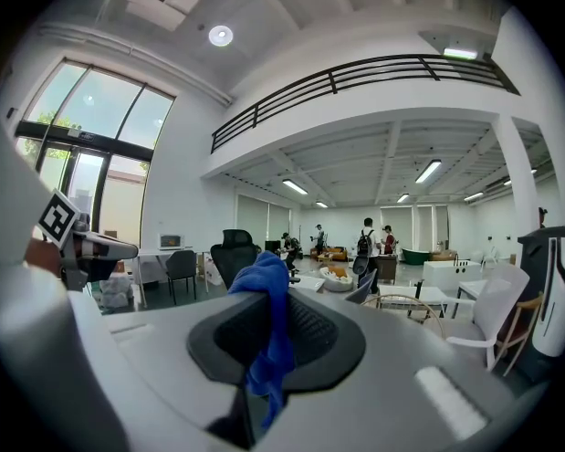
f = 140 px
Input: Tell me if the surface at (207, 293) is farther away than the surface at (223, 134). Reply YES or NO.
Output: NO.
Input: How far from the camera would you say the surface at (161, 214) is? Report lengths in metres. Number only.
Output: 2.27
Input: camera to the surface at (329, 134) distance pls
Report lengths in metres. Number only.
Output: 1.82
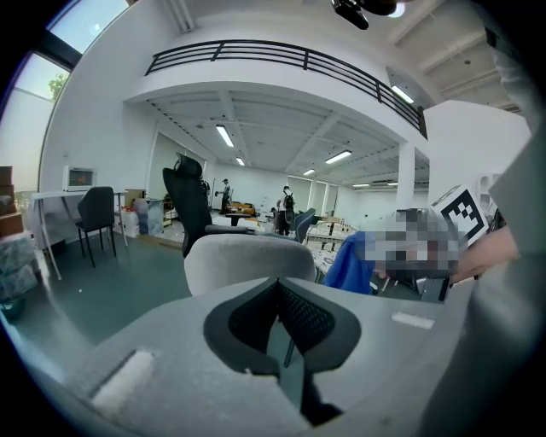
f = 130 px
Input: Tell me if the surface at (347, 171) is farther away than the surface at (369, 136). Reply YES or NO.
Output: YES.
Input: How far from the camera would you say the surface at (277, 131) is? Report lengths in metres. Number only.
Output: 2.94
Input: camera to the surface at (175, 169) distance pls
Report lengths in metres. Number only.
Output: 0.71
